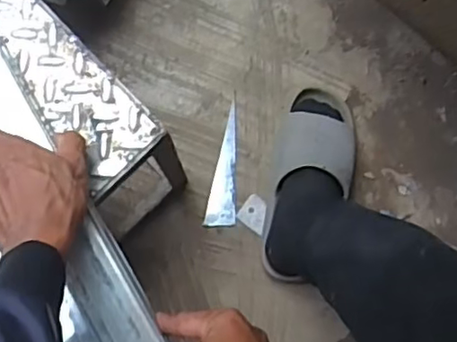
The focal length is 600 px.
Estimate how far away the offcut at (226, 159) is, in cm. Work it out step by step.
Edge pixels: (231, 100), (231, 226)
Physical size: about 17.9 cm
Size in the image = 226 - 100 = 126 px
Depth = focal length * physical size / size in the image = 600 * 17.9 / 126 = 85.2 cm
